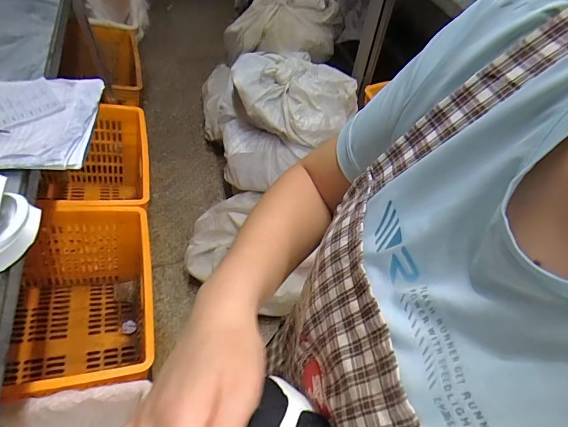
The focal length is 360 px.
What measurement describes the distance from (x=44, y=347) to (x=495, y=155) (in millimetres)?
1294

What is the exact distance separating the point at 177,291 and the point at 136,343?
0.298 meters

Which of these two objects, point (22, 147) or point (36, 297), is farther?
point (36, 297)

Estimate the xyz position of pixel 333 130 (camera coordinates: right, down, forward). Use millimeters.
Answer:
(185, -314, 1368)

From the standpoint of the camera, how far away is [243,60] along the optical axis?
1376 mm

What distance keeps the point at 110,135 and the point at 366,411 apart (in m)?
1.410

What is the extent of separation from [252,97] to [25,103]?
2.788 ft

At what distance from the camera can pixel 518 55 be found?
0.203m

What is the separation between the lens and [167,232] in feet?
5.247

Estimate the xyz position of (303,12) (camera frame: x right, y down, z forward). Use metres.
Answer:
(0.091, -0.948, 1.712)

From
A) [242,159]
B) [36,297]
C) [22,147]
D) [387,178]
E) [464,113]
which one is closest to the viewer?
[464,113]

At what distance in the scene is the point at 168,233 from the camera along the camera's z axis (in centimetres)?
159.6

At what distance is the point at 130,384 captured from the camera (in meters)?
0.756

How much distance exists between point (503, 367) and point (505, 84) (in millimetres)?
148

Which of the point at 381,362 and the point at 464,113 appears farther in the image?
the point at 464,113

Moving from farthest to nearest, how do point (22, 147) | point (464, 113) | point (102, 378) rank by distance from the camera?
point (102, 378)
point (22, 147)
point (464, 113)

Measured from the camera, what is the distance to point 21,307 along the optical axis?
1.130 m

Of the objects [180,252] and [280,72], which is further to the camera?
[180,252]

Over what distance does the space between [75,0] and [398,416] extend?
132.5 cm

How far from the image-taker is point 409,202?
21.9 cm

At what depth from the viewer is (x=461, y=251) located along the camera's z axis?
0.647 ft

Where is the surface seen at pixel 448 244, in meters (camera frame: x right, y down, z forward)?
(0.091, 0.017, 0.200)

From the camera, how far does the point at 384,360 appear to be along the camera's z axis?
192mm
